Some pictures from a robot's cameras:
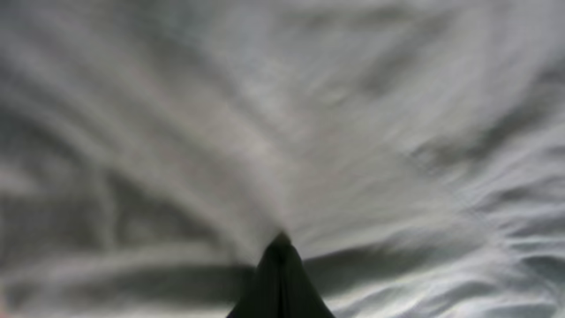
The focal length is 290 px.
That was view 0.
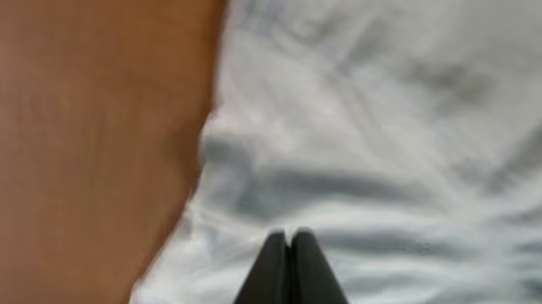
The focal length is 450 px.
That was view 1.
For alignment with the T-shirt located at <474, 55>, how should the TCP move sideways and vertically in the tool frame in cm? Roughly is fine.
7 right, 1 up
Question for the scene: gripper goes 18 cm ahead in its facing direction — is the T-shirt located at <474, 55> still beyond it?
Nope.
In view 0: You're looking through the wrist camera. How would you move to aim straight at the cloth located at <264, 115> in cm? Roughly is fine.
0 left, 5 up
